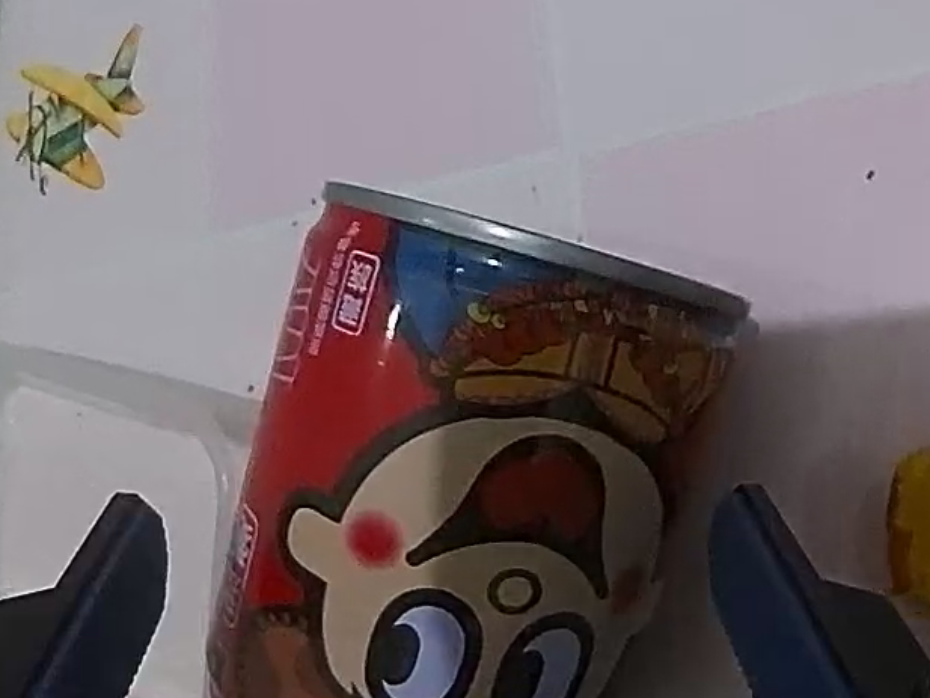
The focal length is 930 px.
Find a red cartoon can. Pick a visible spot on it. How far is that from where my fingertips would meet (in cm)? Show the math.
Where the fingertips would meet: pixel (445, 537), depth ≈ 12.9 cm
Red cartoon can: pixel (487, 404), depth ≈ 8.9 cm
Forward = object depth - fingertip depth = 8.9 - 12.9 = -4.0 cm
Right of the fingertips ≈ 0.4 cm
Down from the fingertips ≈ -2.5 cm
Distance = √(forward² + right² + down²) = √((-4.0)² + 0.4² + (-2.5)²) = 4.7 cm
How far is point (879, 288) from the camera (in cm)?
10.9
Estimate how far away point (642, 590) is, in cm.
9.9
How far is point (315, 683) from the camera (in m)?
0.09
